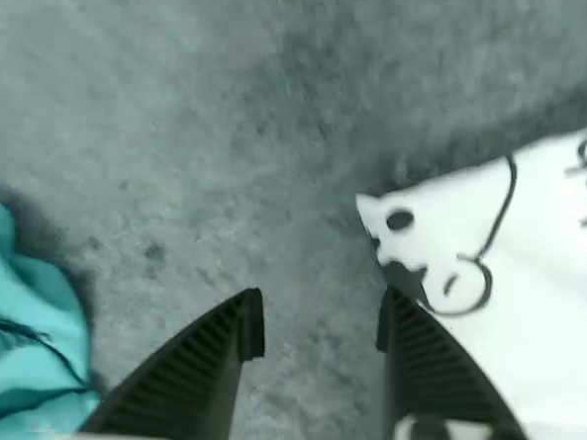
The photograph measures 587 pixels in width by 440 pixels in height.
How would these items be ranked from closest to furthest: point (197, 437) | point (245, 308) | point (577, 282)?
1. point (197, 437)
2. point (245, 308)
3. point (577, 282)

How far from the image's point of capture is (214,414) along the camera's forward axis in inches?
3.64

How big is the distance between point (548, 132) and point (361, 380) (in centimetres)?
12.9

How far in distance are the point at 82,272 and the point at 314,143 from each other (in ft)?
0.38

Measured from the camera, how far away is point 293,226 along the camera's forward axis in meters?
0.18

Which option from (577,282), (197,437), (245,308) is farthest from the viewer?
(577,282)

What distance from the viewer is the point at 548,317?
0.565ft

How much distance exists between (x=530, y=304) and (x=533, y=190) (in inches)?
1.69

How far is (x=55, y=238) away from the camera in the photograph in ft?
0.63

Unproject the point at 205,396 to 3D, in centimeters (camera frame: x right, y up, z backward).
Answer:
(-1.8, -3.6, -9.1)

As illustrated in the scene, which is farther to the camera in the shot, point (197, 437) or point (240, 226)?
point (240, 226)

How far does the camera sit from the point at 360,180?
0.18m

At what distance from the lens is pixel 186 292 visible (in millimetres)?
198

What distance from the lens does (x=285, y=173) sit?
177mm

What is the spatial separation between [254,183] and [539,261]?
0.362 ft

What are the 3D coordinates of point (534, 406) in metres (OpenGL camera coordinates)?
(0.095, -0.074, -0.180)

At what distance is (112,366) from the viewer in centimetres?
21.2

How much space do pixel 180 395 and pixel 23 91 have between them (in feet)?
0.45

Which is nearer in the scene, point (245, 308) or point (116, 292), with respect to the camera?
point (245, 308)

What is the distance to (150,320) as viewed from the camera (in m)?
0.20

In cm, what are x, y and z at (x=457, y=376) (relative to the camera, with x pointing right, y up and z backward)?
(3.4, -3.2, -9.4)

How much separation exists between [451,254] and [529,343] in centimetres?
4.6
